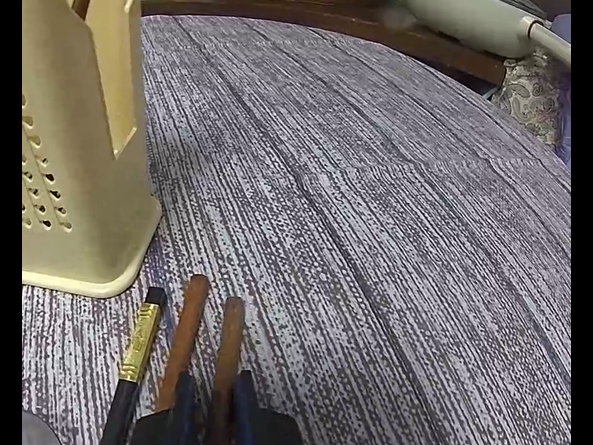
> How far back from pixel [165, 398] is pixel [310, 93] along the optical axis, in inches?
Approximately 7.6 in.
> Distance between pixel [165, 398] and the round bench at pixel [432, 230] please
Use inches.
6.1 in or so.
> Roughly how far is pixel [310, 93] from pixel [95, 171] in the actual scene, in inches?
Around 8.9 in.
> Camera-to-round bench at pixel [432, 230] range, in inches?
Around 7.8 in.
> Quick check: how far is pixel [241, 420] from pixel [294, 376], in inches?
My estimate is 1.8 in.
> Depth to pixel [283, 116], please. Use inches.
That's 10.4 in.
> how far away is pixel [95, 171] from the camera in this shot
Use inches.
Its depth is about 4.3 in.
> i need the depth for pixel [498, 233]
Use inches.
Roughly 8.3 in.
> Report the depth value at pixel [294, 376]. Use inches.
I'd estimate 5.0 in.
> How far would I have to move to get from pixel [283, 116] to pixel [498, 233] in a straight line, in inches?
Straight line: 6.2 in.
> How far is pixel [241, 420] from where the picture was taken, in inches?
Close to 3.4 in.
